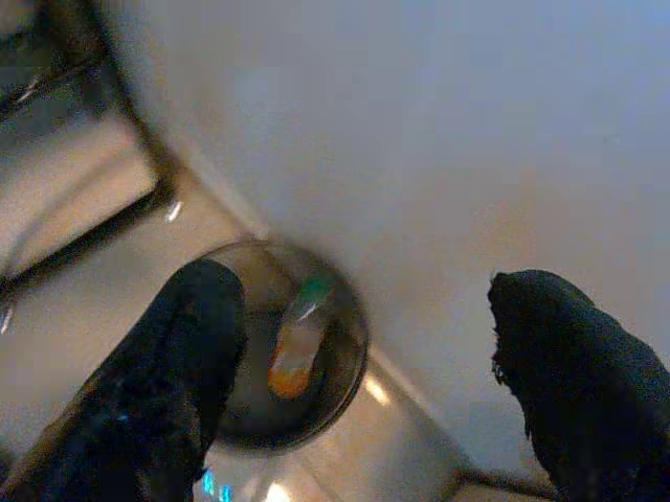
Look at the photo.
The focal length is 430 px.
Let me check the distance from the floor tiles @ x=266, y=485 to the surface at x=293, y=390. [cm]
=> about 16.7 centimetres
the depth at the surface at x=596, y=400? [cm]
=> about 6.7 centimetres
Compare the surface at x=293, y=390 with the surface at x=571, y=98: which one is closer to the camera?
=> the surface at x=571, y=98
